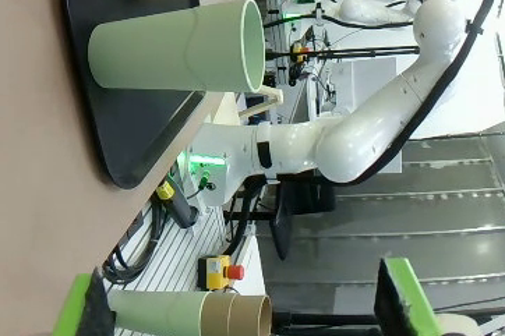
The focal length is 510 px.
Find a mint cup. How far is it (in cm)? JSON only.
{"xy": [208, 46], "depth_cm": 41.6}
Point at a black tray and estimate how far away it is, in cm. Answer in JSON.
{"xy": [134, 123], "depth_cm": 59.7}
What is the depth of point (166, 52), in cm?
43.2
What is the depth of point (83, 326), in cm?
11.0
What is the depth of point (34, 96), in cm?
39.3
